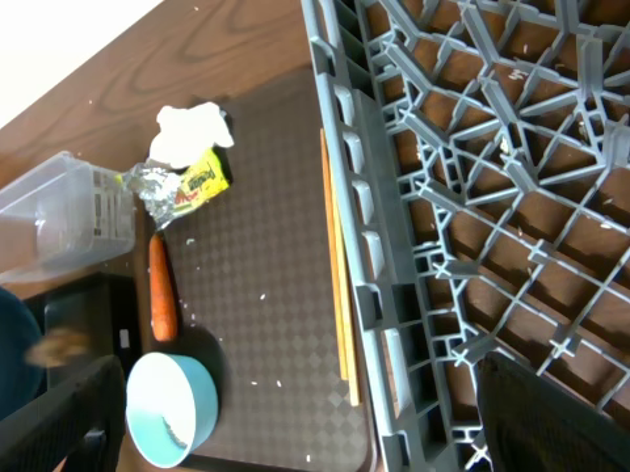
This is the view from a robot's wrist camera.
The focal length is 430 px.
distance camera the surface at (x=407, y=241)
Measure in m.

That's 0.350 meters.

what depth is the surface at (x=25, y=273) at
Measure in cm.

60.5 centimeters.

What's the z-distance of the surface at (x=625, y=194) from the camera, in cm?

Its depth is about 28.8 centimeters.

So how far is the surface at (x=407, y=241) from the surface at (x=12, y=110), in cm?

Somewhere around 87.0 centimeters.

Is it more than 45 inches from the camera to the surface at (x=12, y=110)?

No

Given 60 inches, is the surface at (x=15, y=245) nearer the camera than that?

Yes

